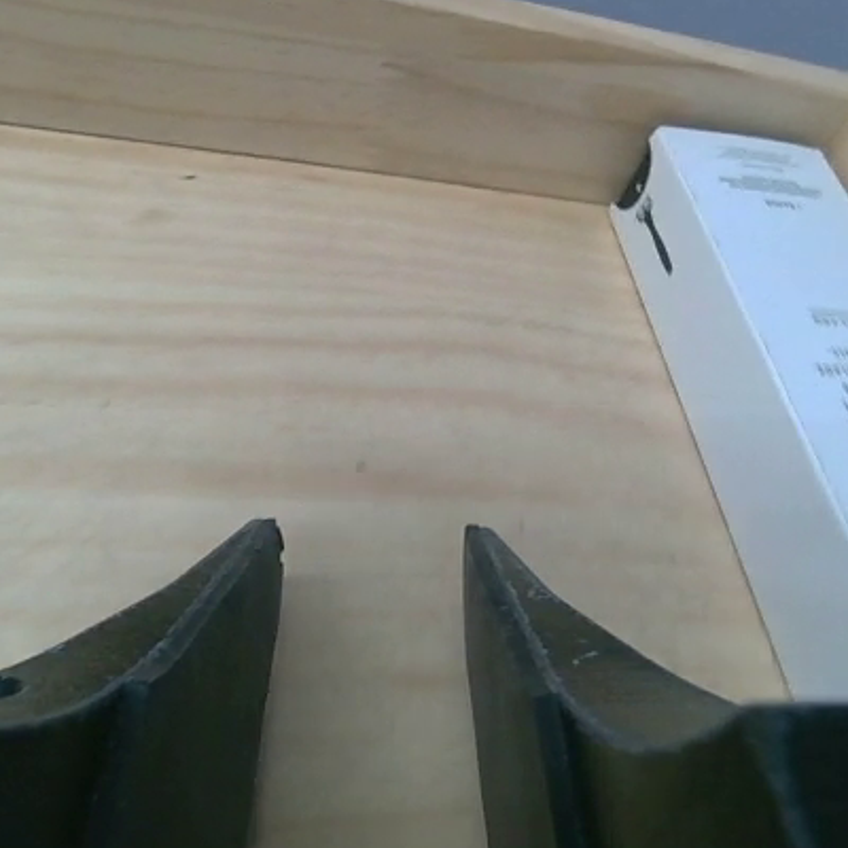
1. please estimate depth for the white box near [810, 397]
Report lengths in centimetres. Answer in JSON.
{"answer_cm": 18.5}
